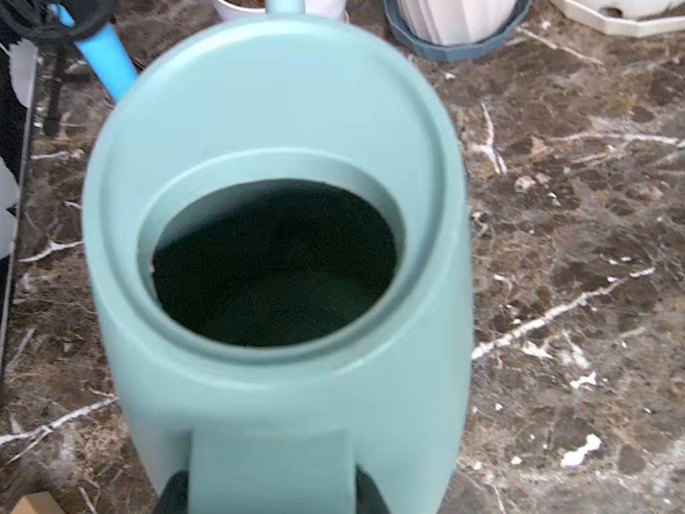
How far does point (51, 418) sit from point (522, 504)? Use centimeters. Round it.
38 cm
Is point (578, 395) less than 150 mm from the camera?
No
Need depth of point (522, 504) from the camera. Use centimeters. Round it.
33 cm
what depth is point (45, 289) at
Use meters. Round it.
0.41 m
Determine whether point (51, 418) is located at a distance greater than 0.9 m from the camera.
No
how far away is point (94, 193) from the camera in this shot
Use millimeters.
77 mm
